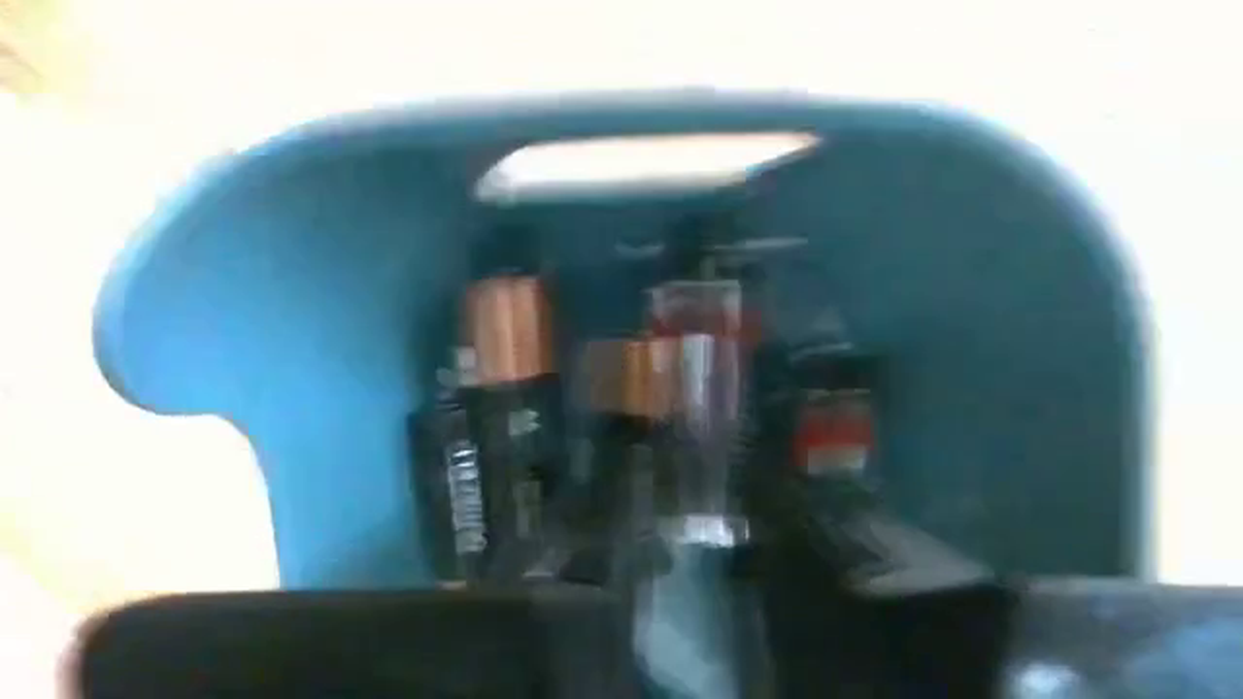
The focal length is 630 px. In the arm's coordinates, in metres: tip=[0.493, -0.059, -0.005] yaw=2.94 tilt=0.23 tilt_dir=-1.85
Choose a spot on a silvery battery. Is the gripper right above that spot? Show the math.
Silvery battery: at (694, 484)
Going straight down, the gripper lands at: (690, 451)
Gap right in the image ≈ 0.000 m
Gap up in the image ≈ -0.006 m
Image right, in the arm's axes = (cos(yaw), sin(yaw)) = (cos(2.94), sin(2.94)) = (-0.980, 0.200)
Image up, in the arm's axes = (-sin(yaw), cos(yaw)) = (-0.200, -0.980)
Move = gap right × image right + gap up × image up = 0.000 × (-0.980, 0.200) + (-0.006) × (-0.200, -0.980) = (0.001, 0.006) m
New position = tip + move = (0.493, -0.059) + (0.001, 0.006) = (0.494, -0.053) m
Length of the move = √(0.001² + 0.006²) = 0.006 m
Lined up (within 0.02 m)? 0.006 < 0.02, so yes
